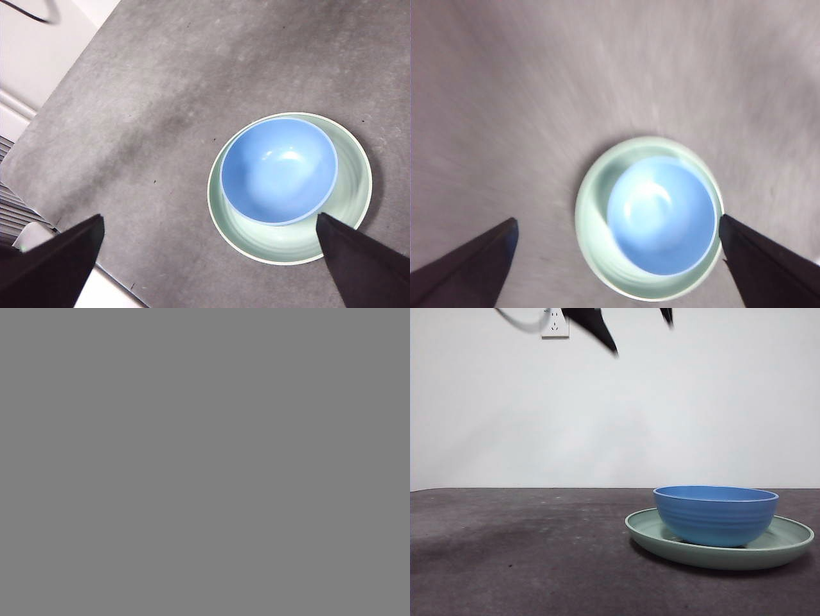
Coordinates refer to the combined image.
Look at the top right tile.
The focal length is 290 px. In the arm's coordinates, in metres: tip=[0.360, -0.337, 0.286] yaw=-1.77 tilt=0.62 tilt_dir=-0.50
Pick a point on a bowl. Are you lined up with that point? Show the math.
Bowl: at (662, 214)
Going straight down, the gripper lands at: (581, 223)
Error right in the image ≈ 0.111 m
Error up in the image ≈ 0.011 m
Image right, in the arm's axes = (cos(yaw), sin(yaw)) = (cos(-1.77), sin(-1.77)) = (-0.198, -0.980)
Image up, in the arm's axes = (-sin(yaw), cos(yaw)) = (0.980, -0.198)
Move = error right × image right + error up × image up = 0.111 × (-0.198, -0.980) + 0.011 × (0.980, -0.198) = (-0.011, -0.111) m
New position = tip + move = (0.360, -0.337) + (-0.011, -0.111) = (0.349, -0.448) m
Distance to move = √((-0.011)² + (-0.111)²) = 0.112 m
Lined up (within 0.02 m)? 0.112 ≥ 0.02, so no
